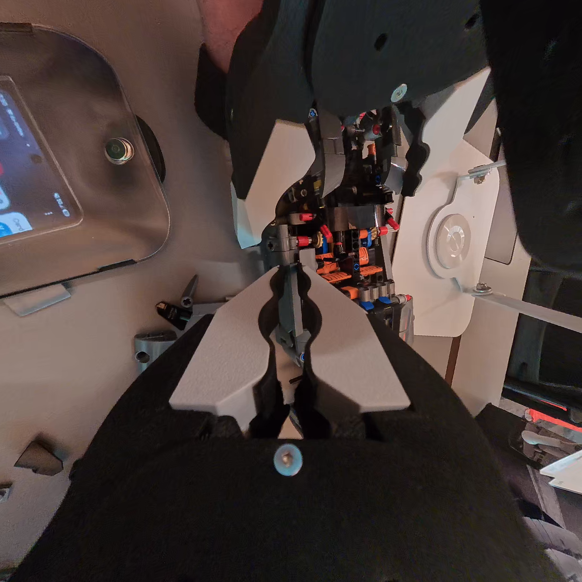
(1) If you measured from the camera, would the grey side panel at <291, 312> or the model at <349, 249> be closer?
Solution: Closer: the grey side panel
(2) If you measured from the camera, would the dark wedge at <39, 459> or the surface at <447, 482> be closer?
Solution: Closer: the surface at <447, 482>
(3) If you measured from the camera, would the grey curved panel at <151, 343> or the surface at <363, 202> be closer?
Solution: Closer: the grey curved panel at <151, 343>
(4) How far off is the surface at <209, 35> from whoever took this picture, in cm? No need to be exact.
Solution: About 9cm.
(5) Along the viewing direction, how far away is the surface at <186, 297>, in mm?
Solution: 162mm or so.
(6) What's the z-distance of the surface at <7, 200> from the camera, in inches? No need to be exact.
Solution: 4in, roughly.
